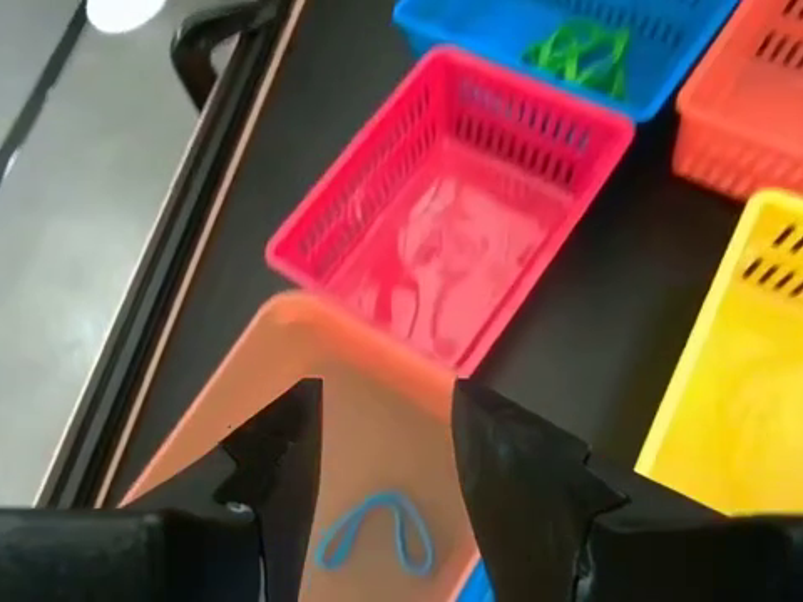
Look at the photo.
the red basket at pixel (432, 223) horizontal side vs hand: right
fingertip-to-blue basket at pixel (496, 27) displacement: 3.6 inches right, then 4.3 inches up, then 12.0 inches forward
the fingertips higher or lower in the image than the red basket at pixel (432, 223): lower
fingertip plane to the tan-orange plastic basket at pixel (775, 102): 8.9 inches
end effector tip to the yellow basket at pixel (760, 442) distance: 8.8 inches
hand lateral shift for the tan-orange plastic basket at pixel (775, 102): 9.1 inches right
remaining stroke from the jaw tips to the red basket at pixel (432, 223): 8.4 inches
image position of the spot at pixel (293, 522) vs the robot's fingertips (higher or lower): lower
